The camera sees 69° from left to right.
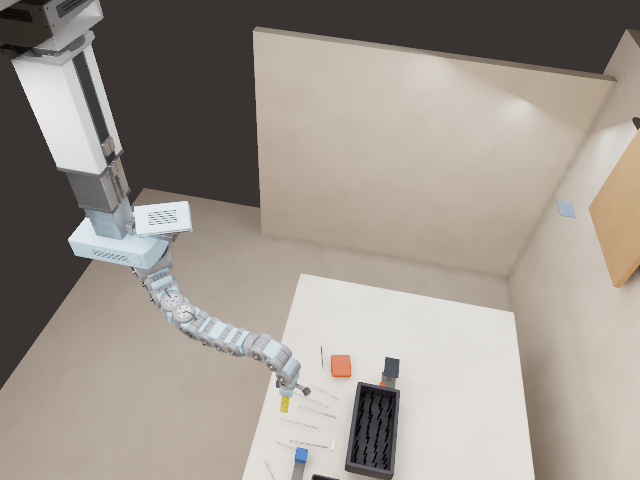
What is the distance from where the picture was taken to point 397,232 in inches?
142.99

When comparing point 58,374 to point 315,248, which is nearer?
point 58,374

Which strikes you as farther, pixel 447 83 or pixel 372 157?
pixel 372 157

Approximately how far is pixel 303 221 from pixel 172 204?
2.149 meters

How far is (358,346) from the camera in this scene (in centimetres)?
240.6

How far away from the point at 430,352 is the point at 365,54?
67.00 inches

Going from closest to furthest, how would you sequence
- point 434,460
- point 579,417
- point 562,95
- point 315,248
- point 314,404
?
point 434,460 → point 314,404 → point 579,417 → point 562,95 → point 315,248

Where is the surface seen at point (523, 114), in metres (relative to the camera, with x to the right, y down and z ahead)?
(1.207, -0.745, 2.769)

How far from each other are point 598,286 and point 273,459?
1.795 m

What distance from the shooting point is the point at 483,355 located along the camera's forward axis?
94.99 inches

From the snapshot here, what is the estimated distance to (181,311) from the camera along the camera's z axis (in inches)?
72.97

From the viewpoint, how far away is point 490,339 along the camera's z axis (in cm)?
248.3

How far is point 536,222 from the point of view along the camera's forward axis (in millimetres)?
3314

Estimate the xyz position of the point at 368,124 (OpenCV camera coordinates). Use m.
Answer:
(0.313, -0.745, 3.009)

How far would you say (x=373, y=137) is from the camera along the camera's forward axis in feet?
10.074

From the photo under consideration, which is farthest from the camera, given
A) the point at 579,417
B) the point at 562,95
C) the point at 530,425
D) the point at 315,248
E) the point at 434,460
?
the point at 315,248

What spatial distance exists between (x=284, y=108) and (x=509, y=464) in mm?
2346

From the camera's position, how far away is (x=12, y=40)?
116.2 cm

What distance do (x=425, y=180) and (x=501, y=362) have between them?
135.5 centimetres

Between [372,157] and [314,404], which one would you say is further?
[372,157]

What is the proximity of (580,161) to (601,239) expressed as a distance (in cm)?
74.3

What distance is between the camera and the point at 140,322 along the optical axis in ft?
10.772

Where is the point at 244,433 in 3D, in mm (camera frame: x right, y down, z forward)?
(-452, 1159, 2795)
